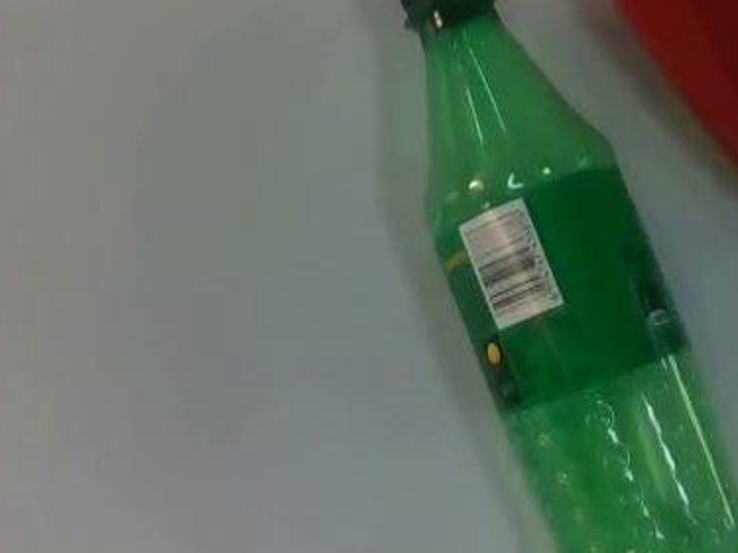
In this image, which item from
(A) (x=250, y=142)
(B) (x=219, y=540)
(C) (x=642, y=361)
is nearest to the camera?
(C) (x=642, y=361)

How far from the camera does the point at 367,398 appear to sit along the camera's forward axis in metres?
0.385

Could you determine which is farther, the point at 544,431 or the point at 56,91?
the point at 56,91

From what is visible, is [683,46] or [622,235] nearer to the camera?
[622,235]

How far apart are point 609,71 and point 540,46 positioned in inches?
1.03

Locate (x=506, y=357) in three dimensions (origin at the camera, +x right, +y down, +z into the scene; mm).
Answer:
(41, 24, 354)

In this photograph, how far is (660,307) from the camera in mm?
352

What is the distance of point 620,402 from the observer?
0.342 m

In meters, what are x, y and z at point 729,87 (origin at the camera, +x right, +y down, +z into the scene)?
(0.124, -0.065, 0.413)

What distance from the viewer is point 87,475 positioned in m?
0.366

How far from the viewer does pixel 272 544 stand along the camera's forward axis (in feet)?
1.215

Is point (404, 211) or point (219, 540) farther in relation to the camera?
point (404, 211)

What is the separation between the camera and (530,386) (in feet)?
1.149

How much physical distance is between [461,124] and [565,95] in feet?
0.212

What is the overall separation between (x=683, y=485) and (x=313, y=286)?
0.131 m

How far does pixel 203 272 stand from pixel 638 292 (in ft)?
0.445

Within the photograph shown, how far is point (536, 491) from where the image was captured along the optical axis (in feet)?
1.196

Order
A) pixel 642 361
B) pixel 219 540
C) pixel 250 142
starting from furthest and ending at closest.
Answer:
pixel 250 142, pixel 219 540, pixel 642 361

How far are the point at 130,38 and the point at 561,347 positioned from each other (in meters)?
0.172

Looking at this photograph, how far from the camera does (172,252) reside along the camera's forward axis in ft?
1.261

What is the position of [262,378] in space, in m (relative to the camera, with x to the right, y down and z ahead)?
(-0.033, 0.032, 0.380)

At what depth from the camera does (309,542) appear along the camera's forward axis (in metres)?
0.372

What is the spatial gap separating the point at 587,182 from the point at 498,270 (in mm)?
37
